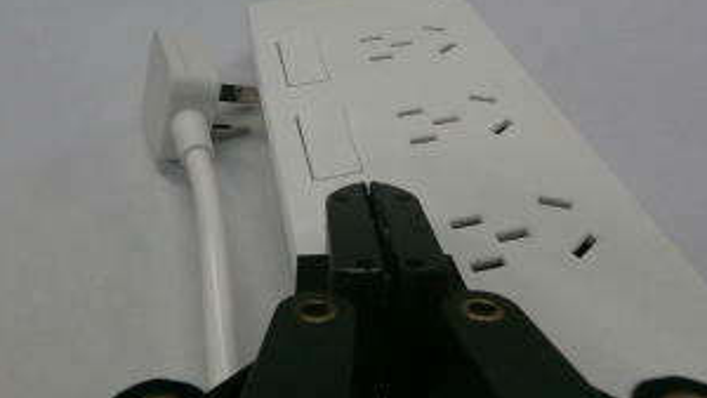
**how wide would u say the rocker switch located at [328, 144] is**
Just about 14 millimeters.

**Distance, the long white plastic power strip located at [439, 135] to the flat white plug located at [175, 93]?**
Estimated: 80 millimeters.

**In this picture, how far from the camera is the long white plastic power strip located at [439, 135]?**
Roughly 145 millimeters from the viewpoint.

